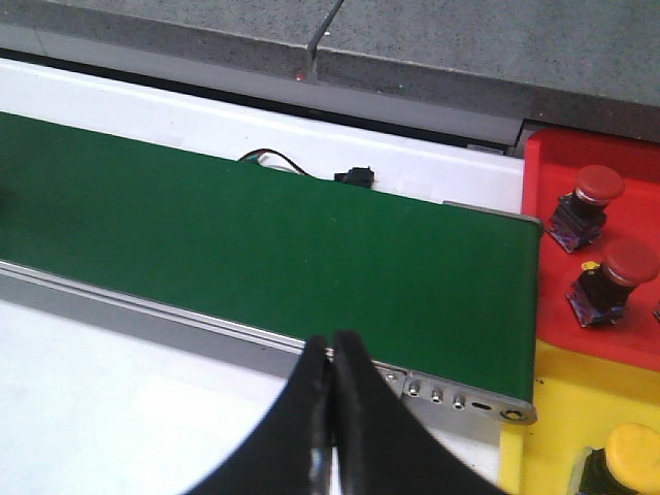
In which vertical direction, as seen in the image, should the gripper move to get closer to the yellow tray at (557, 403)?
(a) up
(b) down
(b)
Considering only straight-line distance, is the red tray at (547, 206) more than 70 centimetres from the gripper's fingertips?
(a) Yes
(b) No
(b)
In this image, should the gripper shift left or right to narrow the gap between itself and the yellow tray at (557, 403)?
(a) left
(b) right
(b)
